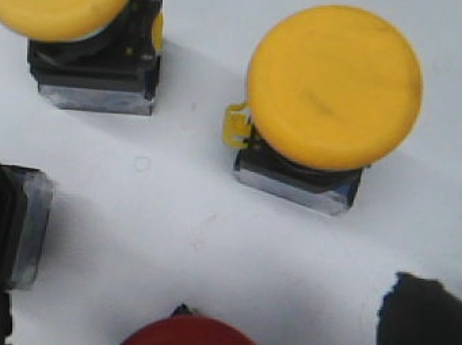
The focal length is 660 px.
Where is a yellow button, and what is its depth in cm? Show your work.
Pixel: (333, 75)
Opposite edges: (248, 87), (420, 87)
Size in the image = 420 - 248 = 172 px
Physical size ≈ 3.7 cm
Distance from the camera = focal length * physical size / size in the image = 660 * 3.7 / 172 = 14.2 cm
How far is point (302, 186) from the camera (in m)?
0.19
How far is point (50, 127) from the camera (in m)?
0.22
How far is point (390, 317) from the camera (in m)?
0.12
